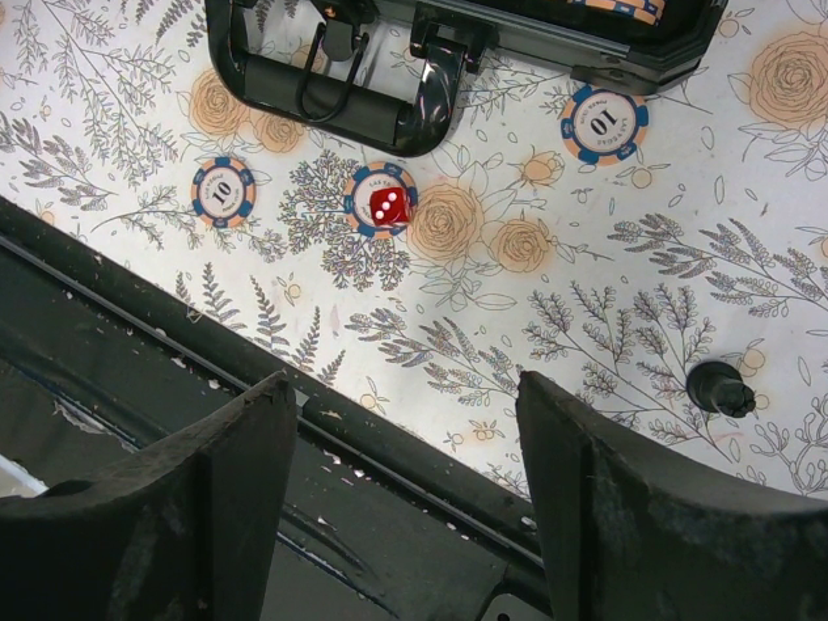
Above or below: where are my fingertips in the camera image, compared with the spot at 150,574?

Above

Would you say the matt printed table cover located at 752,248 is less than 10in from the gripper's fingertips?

Yes

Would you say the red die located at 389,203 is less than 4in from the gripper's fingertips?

No

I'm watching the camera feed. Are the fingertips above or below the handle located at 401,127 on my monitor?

Below

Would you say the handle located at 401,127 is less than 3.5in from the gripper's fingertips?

No

